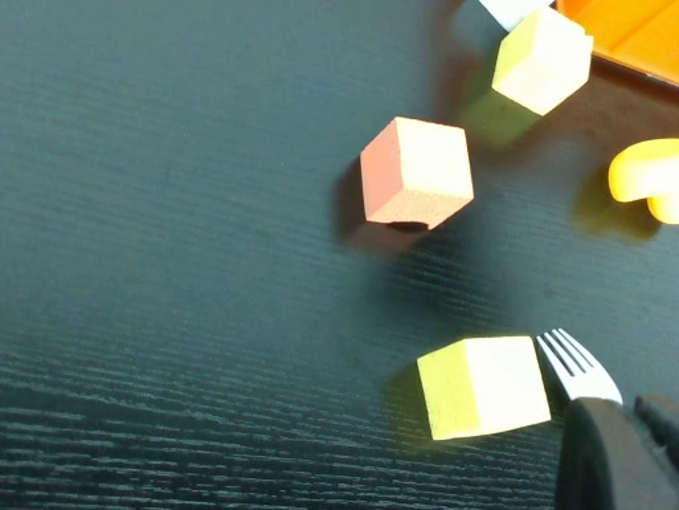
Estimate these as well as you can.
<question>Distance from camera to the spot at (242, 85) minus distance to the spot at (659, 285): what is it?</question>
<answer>approximately -72 mm</answer>
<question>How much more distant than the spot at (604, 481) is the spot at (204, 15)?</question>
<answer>approximately 291 mm</answer>
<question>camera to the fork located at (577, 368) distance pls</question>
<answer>approximately 385 mm</answer>
